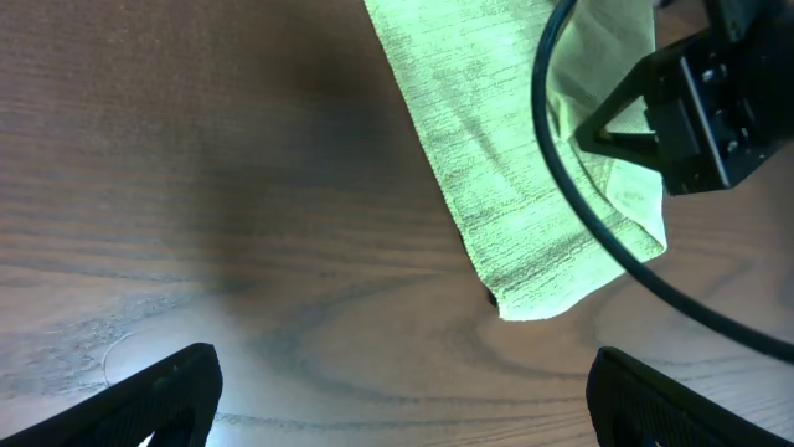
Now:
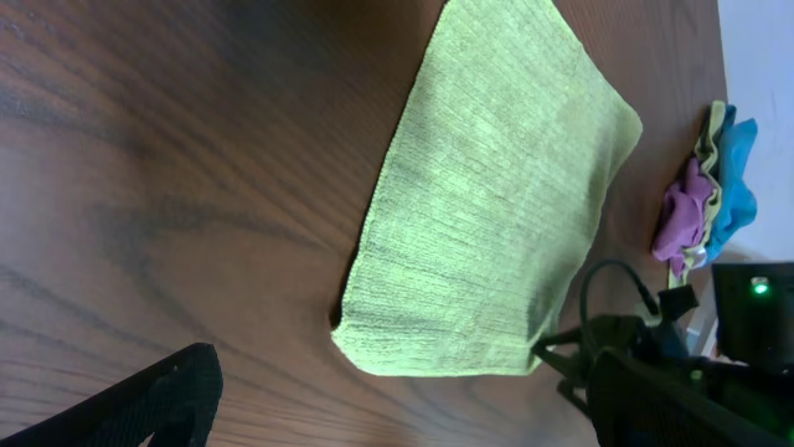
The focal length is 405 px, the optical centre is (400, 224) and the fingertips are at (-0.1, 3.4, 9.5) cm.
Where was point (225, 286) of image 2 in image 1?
[374, 351]
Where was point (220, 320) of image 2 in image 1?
[390, 381]
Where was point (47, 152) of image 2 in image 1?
[198, 321]
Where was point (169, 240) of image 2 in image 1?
[312, 338]
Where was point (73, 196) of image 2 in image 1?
[230, 342]
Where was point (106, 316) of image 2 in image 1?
[301, 418]
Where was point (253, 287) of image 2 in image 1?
[398, 339]
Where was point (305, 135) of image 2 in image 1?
[360, 195]
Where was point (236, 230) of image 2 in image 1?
[355, 302]
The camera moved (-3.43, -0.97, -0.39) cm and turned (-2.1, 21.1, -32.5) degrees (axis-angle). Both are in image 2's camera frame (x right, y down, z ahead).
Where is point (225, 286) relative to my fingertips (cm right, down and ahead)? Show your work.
In image 1: (374, 351)
Lens distortion: small
Corrected for the turn = (374, 351) rotated by (2.1, -21.1, 32.5) degrees = (151, 268)
Disparity in x = 151 - 225 = -74 px
Pixels from centre = 151 - 400 = -249 px
Depth = (focal length * move right - pixels from centre * move ahead) / disparity = (405 * (-3.43) - (-249) * (-0.39)) / (-74) = (-1389.15 - 97.11) / (-74) = -1486.26 / (-74) = 20.1 cm
Right of the camera = (x - centre x) * depth / focal length = (225 - 400) * 20.1 / 405 = -8.7 cm
Down from the camera = (y - centre y) * depth / focal length = (286 - 224) * 20.1 / 405 = 3.1 cm
Offset = (right, down, depth) - fingertips = (-8.7, 3.1, 20.1) - (-0.1, 3.4, 9.5) = (-8.6, -0.3, 10.6) cm
Would closing now pinch that exact spot? no
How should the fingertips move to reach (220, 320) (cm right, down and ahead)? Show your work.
In image 1: (390, 381)
Lens distortion: small
Corrected for the turn = (390, 381) rotated by (2.1, -21.1, 32.5) degrees = (150, 305)
Disparity in x = 150 - 220 = -70 px
Pixels from centre = 150 - 400 = -250 px
Depth = (focal length * move right - pixels from centre * move ahead) / disparity = (405 * (-3.43) - (-250) * (-0.39)) / (-70) = (-1389.15 - 97.5) / (-70) = -1486.65 / (-70) = 21.2 cm
Right of the camera = (x - centre x) * depth / focal length = (220 - 400) * 21.2 / 405 = -9.4 cm
Down from the camera = (y - centre y) * depth / focal length = (320 - 224) * 21.2 / 405 = 5.0 cm
Offset = (right, down, depth) - fingertips = (-9.4, 5.0, 21.2) - (-0.1, 3.4, 9.5) = (-9.3, 1.6, 11.7) cm
Would closing now pinch that exact spot? no
